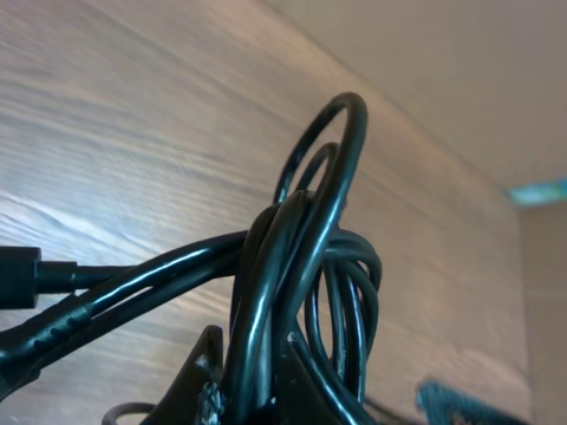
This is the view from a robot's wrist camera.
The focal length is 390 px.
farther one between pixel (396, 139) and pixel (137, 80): pixel (396, 139)
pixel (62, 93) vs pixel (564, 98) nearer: pixel (62, 93)
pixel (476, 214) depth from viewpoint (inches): 32
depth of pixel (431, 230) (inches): 27
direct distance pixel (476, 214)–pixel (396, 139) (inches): 11
